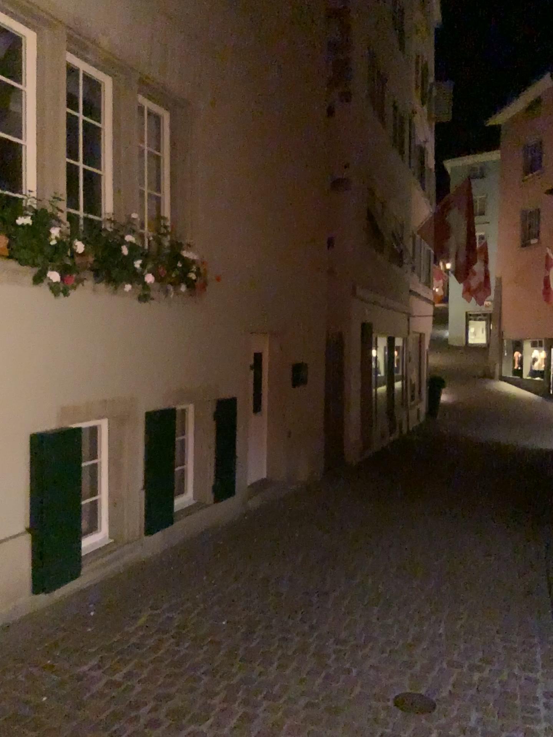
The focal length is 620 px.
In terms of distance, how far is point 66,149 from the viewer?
4.26 m

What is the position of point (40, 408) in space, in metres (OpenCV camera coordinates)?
(-1.53, 0.32, 4.02)

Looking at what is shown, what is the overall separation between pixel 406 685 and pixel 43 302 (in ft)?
10.1

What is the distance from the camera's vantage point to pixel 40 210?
3754 millimetres

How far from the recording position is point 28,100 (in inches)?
152

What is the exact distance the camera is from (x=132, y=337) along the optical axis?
4863 mm

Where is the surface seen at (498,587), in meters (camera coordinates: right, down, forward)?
(1.64, 1.67, 4.55)

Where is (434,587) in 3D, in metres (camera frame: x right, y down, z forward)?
(1.16, 1.65, 4.50)

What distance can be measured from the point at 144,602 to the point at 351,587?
1.46m

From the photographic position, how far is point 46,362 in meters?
4.03

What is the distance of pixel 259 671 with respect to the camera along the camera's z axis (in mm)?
3209

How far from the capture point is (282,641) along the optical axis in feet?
11.6

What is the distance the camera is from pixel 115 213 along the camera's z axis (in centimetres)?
479

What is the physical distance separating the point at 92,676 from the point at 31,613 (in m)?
0.92

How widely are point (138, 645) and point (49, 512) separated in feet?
3.44

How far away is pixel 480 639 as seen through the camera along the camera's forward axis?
146 inches
